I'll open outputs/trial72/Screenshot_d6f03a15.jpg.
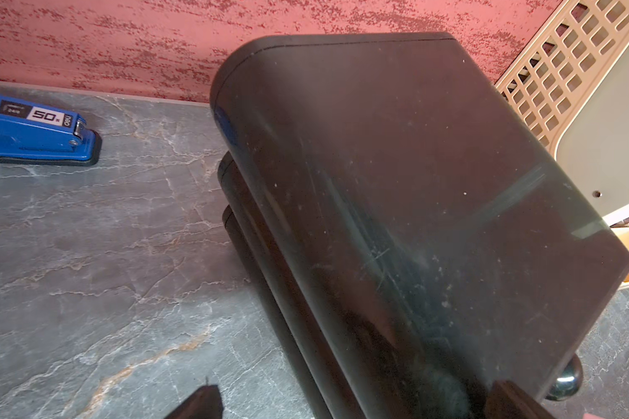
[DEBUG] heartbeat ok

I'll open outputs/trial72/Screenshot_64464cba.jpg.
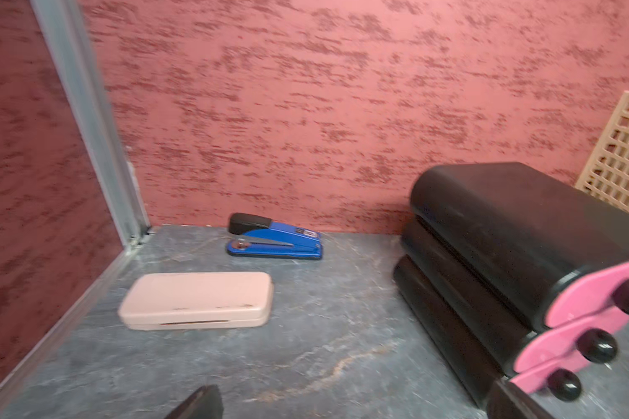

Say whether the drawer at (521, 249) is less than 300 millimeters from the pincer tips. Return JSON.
{"answer": true}
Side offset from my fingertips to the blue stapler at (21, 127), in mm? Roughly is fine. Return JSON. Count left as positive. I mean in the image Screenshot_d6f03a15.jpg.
{"left_mm": 265}
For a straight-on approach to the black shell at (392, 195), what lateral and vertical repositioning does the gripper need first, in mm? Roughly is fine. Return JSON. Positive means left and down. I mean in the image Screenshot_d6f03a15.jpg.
{"left_mm": -16, "down_mm": -46}
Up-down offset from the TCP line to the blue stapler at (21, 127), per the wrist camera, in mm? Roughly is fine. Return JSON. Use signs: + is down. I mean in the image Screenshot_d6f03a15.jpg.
{"down_mm": -60}
